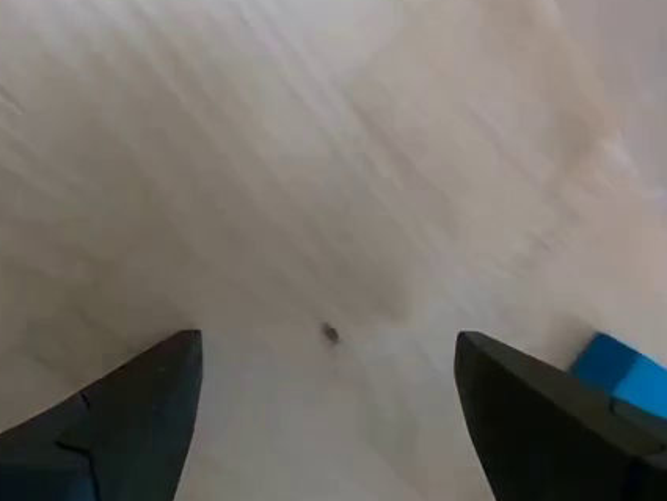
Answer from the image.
Operator: Is the tabletop @ (167, 149) in excess of 2 in from the lens?
Robot: yes
Operator: The spot at (548, 387) or the spot at (368, 178): which one is farther away from the camera?
Robot: spot at (368, 178)
Operator: With the spot at (631, 413) as zero, what's the depth of the spot at (551, 182) (inches)? No need to be exact. Digits only.
Robot: 2
Operator: depth of the spot at (451, 217)
(in inches) No need to be exact. Digits only.
Robot: 5
